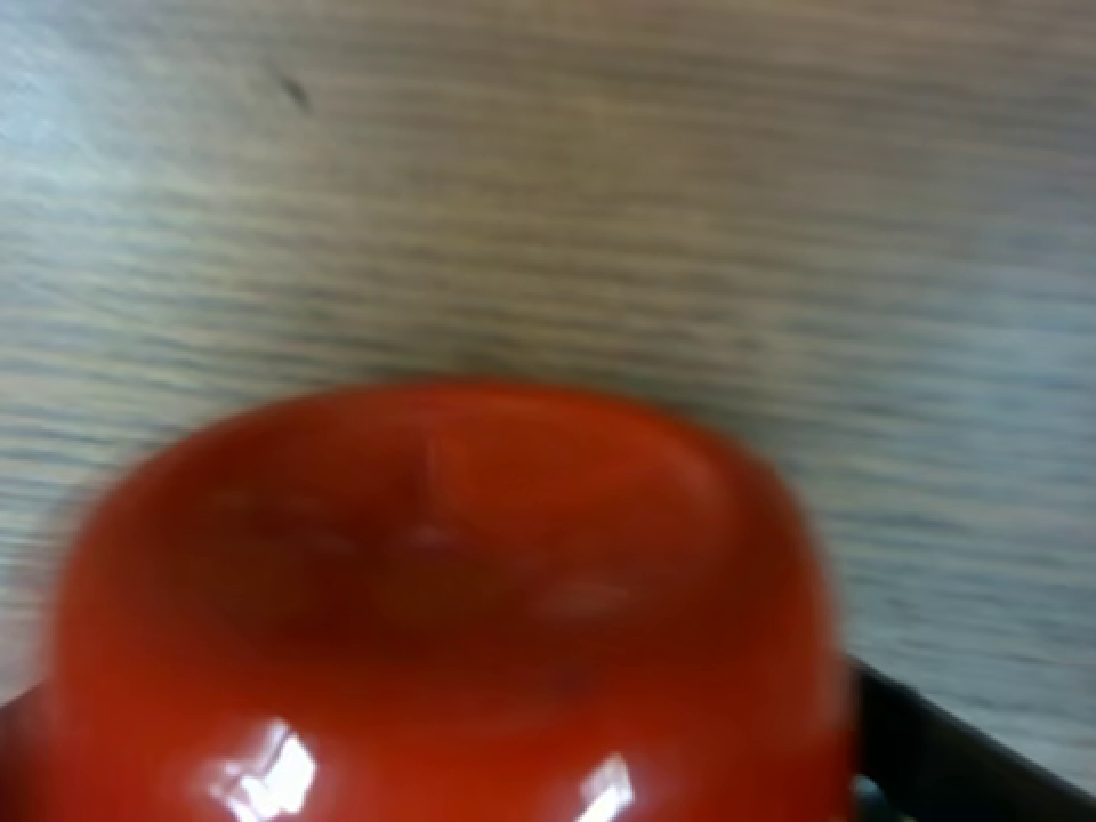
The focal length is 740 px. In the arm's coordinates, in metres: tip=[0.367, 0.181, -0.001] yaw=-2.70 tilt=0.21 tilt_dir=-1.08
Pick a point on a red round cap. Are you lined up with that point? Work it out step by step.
Red round cap: at (439, 603)
Spot straight below the gripper: (473, 680)
Error right in the image: about -0.003 m
Error up in the image: about 0.016 m
Image right, in the arm's axes = (cos(yaw), sin(yaw)) = (cos(-2.70), sin(-2.70)) = (-0.904, -0.427)
Image up, in the arm's axes = (-sin(yaw), cos(yaw)) = (0.427, -0.904)
Move = error right * image right + error up * image up = -0.003 * (-0.904, -0.427) + 0.016 * (0.427, -0.904) = (0.010, -0.013) m
Goal = tip + move = (0.367, 0.181) + (0.010, -0.013) = (0.377, 0.168) m
Distance to move = sqrt(0.010^2 + (-0.013)^2) = 0.016 m
Lined up (within 0.02 m)? 0.016 < 0.02, so yes
